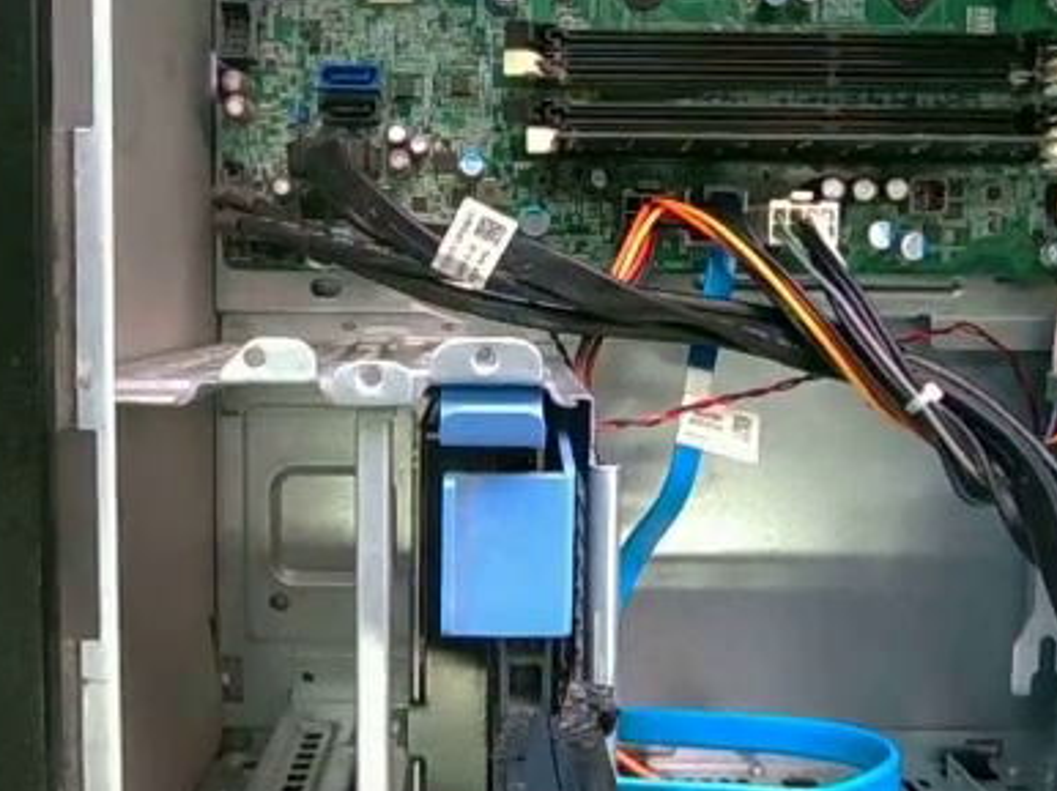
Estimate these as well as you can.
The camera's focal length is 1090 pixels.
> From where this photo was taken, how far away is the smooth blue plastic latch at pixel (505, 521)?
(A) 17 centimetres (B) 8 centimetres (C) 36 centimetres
A
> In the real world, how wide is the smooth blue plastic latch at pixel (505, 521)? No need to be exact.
2 centimetres
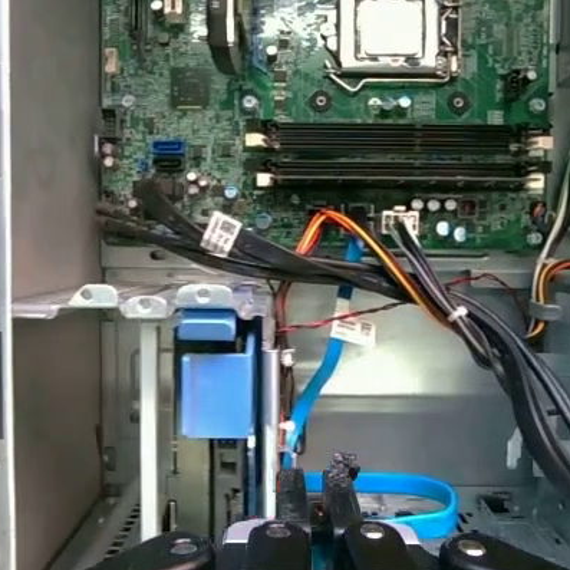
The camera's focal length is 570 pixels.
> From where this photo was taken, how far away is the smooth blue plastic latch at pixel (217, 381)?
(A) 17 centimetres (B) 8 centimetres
A
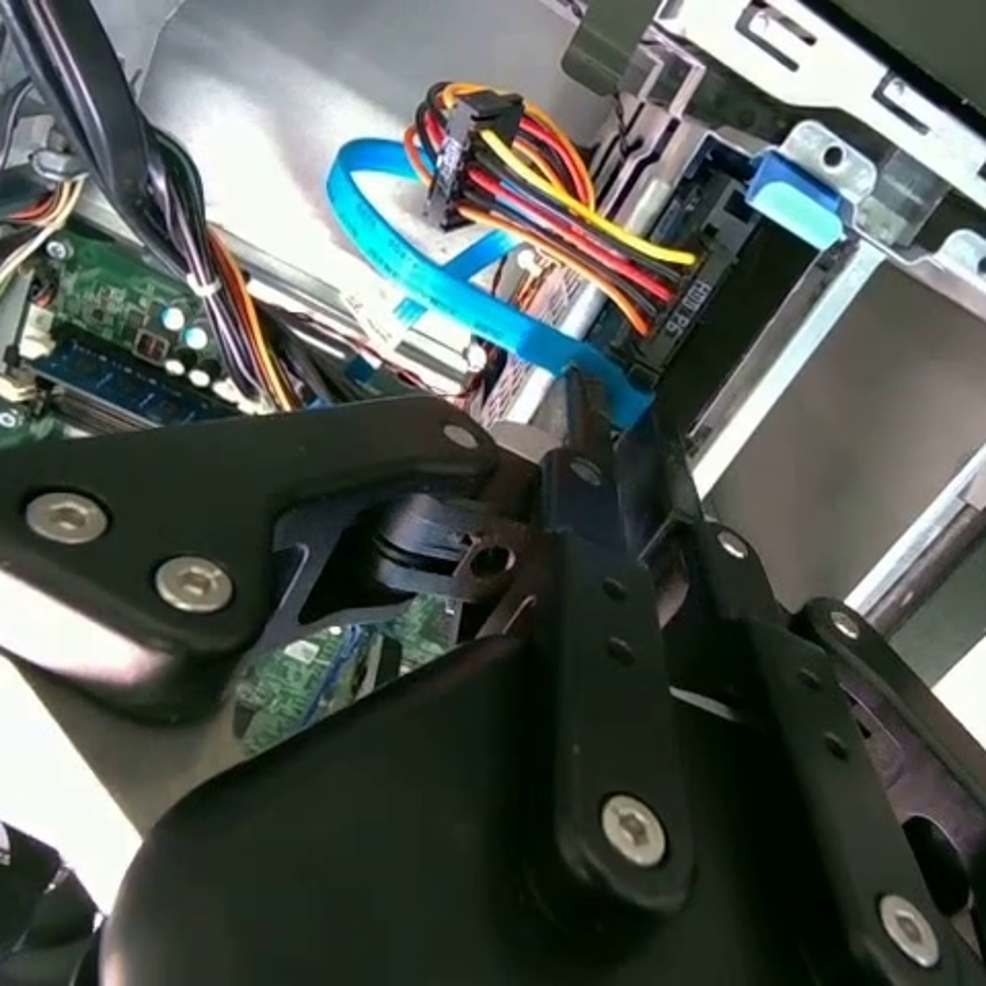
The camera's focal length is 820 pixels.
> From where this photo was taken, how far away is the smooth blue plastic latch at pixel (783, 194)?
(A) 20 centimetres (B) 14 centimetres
B
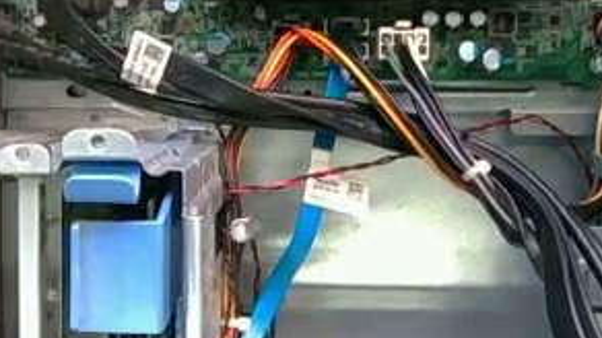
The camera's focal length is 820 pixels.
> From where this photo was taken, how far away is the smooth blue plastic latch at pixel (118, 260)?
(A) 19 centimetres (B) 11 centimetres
A
